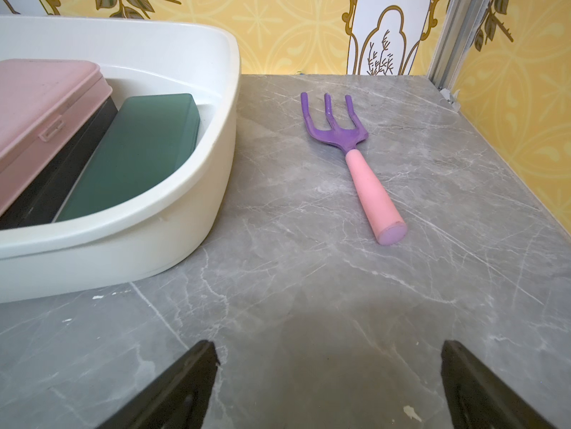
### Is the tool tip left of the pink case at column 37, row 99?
no

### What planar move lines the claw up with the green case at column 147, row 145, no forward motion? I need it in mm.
160 mm left, then 44 mm up

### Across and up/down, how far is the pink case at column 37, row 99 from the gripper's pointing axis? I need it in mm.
235 mm left, then 79 mm up

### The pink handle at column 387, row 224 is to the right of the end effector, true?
yes

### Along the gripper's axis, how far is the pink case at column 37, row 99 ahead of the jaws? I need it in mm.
151 mm

